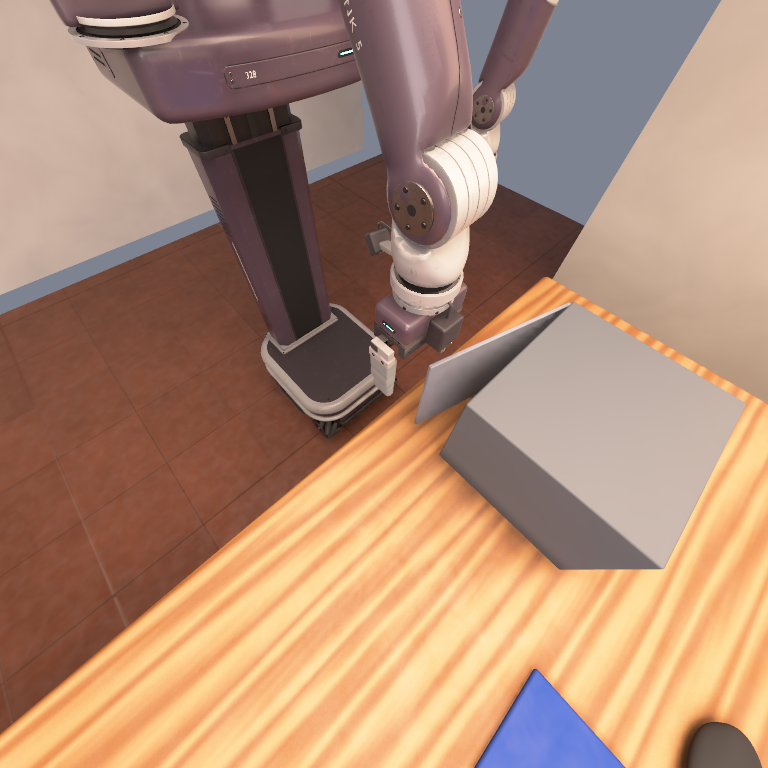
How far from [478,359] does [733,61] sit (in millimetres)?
1239

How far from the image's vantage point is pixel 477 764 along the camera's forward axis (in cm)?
32.5

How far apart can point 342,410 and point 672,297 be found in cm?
138.8

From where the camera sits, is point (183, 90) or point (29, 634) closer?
point (183, 90)

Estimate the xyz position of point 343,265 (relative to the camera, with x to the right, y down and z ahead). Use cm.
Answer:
(-23.7, -69.4, 181.7)

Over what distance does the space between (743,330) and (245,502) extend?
1.940 m

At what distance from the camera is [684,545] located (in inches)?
17.36

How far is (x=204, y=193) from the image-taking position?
198.8 cm

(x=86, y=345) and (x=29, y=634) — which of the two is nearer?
(x=29, y=634)

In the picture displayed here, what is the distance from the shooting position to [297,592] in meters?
0.403

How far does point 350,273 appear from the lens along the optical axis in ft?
5.850

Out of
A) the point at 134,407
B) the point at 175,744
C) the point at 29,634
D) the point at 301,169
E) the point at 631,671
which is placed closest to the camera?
the point at 175,744

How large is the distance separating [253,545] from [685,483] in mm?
509

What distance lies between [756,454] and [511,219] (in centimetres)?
201.6

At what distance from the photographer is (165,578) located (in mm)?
1010

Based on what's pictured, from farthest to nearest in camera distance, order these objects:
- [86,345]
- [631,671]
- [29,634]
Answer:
[86,345], [29,634], [631,671]

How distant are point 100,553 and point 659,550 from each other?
4.864 feet

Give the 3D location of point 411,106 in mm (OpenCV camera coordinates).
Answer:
(16, -162, 181)

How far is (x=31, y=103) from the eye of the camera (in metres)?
1.332

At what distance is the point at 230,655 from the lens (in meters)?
0.369

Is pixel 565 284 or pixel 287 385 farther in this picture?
pixel 565 284

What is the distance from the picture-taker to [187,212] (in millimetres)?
1990

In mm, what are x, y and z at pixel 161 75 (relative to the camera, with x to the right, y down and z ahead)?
(-265, -368, 370)
